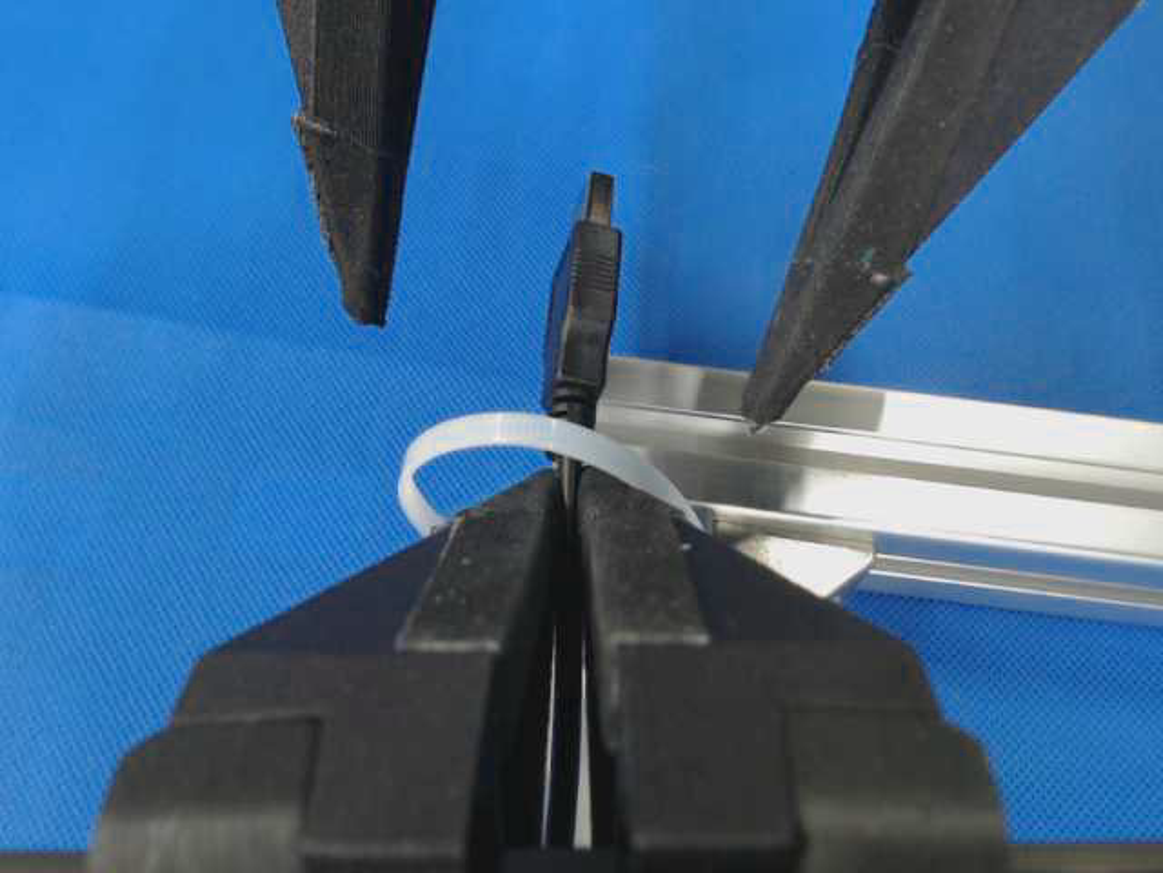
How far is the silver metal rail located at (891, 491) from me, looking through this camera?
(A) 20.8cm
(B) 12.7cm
A

